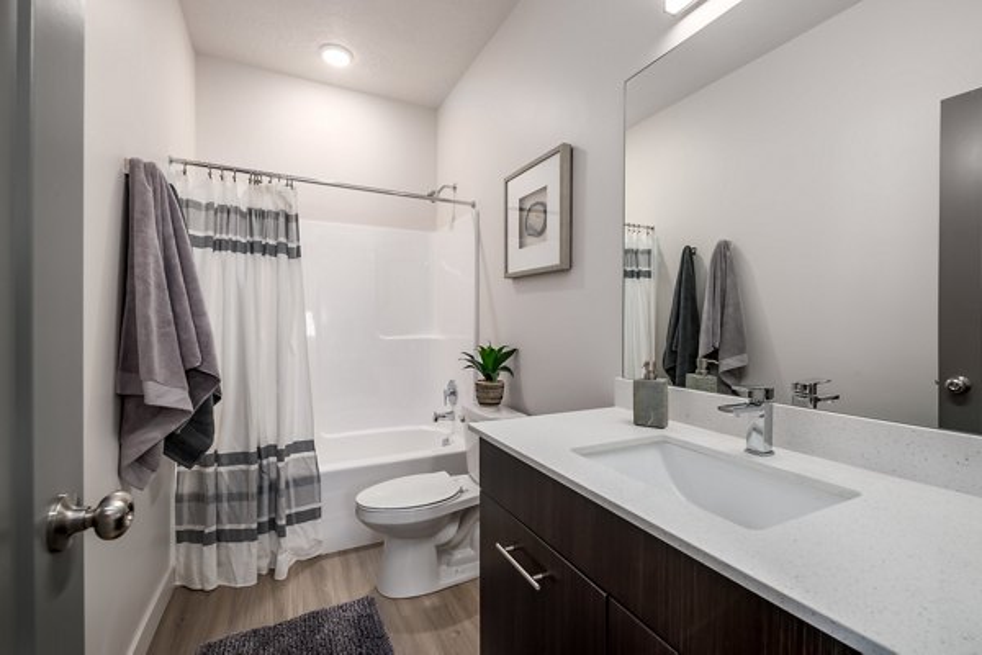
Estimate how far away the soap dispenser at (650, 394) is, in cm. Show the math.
Endpoints: (650, 360), (650, 428)
Actual size ≈ 18.7 cm
Size in the image = 428 - 360 = 68 px
Focal length ≈ 440 px
Distance from the camera = focal length × actual size / size in the image = 440 × 18.7 / 68 = 121.0 cm
